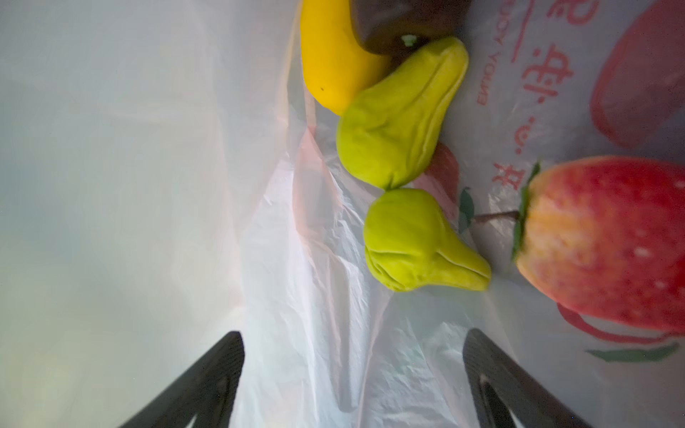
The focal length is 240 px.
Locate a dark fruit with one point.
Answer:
[400, 22]

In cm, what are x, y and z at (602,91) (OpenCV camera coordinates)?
(9.2, -4.0, 8.8)

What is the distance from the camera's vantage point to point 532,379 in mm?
73

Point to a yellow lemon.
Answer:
(330,55)

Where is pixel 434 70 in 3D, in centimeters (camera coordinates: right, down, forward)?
(3.8, -5.9, 11.0)

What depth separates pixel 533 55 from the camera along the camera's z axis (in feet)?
0.327

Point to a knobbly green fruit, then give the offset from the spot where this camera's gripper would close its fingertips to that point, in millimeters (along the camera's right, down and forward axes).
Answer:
[400, 115], offset (26, -93, 25)

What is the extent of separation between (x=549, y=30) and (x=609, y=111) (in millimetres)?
37

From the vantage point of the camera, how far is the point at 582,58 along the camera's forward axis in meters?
0.090

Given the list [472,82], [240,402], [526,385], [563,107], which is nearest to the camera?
[526,385]

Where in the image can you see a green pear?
[415, 241]

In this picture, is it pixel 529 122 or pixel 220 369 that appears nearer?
pixel 220 369

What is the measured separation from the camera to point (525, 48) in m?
0.102

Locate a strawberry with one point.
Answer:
(607, 244)

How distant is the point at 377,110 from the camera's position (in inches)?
4.82

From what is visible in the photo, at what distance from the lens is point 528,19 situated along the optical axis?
9.9 centimetres

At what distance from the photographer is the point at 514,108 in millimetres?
107

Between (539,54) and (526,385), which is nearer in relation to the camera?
(526,385)

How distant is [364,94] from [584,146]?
9.7 cm

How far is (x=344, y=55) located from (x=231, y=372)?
0.465ft

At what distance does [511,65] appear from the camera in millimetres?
106

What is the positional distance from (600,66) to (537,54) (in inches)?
0.85
